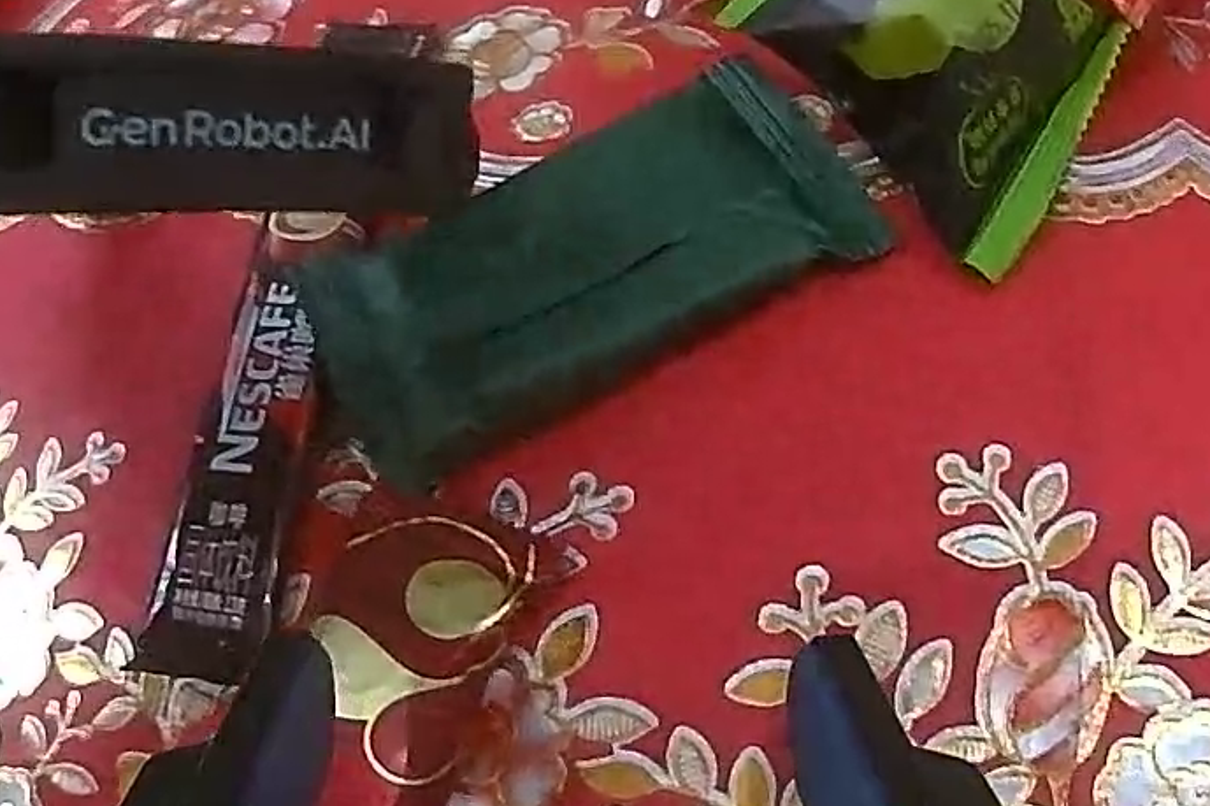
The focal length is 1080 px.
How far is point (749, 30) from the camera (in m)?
0.161
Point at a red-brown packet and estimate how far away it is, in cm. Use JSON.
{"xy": [417, 601], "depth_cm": 16.9}
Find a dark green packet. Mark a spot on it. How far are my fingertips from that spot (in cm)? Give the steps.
Where the fingertips would meet: at (564, 703), depth ~ 12.9 cm
Dark green packet: at (466, 331), depth ~ 18.2 cm
Forward = object depth - fingertip depth = 18.2 - 12.9 = 5.3 cm
Right of the fingertips ~ -1.6 cm
Down from the fingertips ~ -4.9 cm
Distance = sqrt(forward**2 + right**2 + down**2) = sqrt(5.3**2 + (-1.6)**2 + (-4.9)**2) = 7.4 cm
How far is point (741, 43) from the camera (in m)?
0.207
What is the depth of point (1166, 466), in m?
0.145
